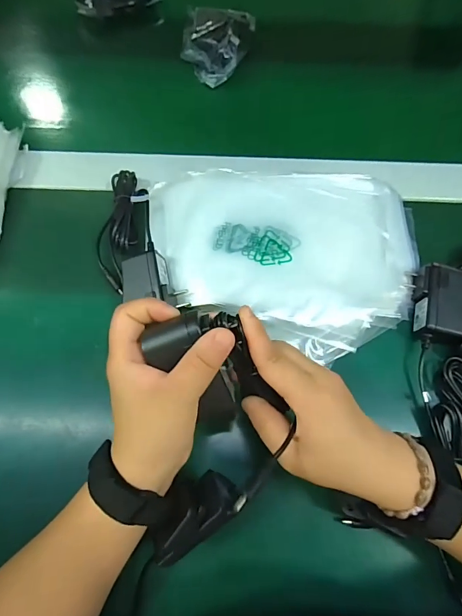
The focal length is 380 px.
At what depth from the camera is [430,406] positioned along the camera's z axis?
334 millimetres

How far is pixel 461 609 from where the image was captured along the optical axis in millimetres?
282

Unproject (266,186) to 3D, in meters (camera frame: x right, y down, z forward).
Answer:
(0.036, -0.121, 0.392)

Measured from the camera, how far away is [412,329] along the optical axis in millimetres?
368

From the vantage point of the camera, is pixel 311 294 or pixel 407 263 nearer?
pixel 311 294

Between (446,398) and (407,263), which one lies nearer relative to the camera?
(446,398)

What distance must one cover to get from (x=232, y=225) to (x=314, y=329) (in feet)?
0.424

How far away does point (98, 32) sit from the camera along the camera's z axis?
0.555 metres

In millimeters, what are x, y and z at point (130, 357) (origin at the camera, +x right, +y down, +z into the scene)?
(-63, 31, 239)

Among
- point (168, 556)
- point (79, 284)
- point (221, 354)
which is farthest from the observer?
point (79, 284)

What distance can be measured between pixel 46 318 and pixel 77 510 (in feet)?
1.013

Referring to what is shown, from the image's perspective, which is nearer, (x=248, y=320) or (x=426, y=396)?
(x=248, y=320)

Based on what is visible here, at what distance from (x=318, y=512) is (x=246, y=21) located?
579 mm

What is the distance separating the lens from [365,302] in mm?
342

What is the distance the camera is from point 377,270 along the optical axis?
36.4 centimetres

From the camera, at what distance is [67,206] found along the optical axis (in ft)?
1.689

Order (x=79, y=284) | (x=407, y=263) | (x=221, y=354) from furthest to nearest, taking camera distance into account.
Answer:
1. (x=79, y=284)
2. (x=407, y=263)
3. (x=221, y=354)

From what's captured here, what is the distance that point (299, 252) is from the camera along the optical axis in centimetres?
36.7

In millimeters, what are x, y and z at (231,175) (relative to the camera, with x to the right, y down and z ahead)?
(0, -134, 398)

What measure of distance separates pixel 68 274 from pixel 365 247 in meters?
0.384

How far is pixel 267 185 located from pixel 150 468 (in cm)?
29.0

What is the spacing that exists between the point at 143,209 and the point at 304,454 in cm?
28.3

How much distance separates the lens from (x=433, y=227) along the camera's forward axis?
47.5 centimetres
